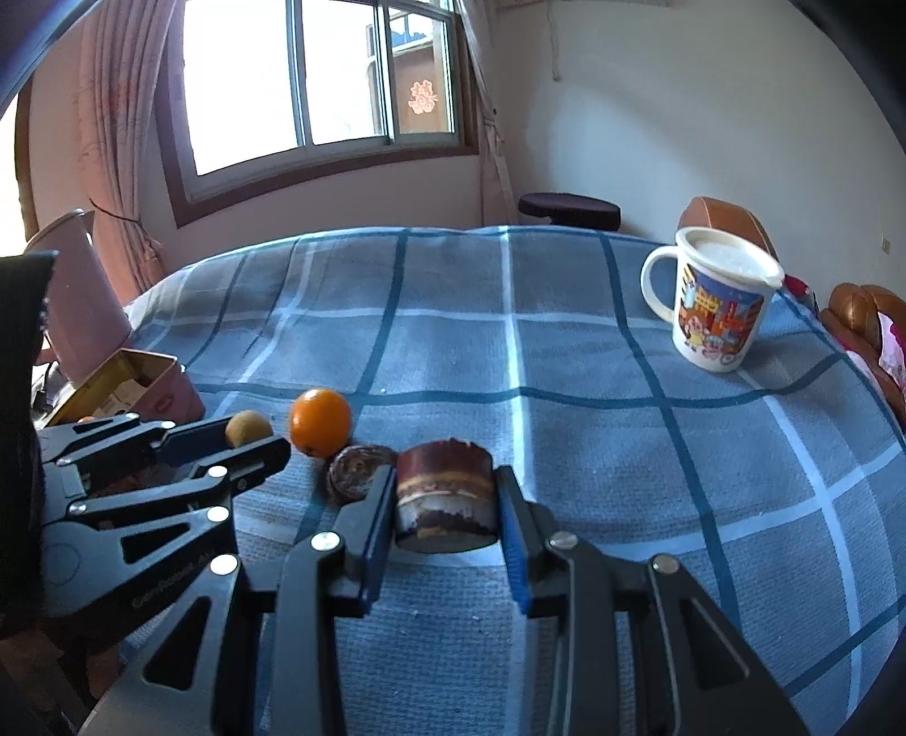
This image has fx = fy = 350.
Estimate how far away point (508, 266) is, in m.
0.305
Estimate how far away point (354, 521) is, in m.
0.086
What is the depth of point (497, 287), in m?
0.303
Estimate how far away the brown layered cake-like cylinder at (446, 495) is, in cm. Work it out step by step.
Actual size ~ 3.0 cm
Edge pixels: (397, 498), (496, 493)
Apparent size = sqrt((496 - 397)**2 + (498 - 493)**2) = 99 px
Distance = focal length * actual size / apparent size = 350 * 3.0 / 99 = 10.6 cm
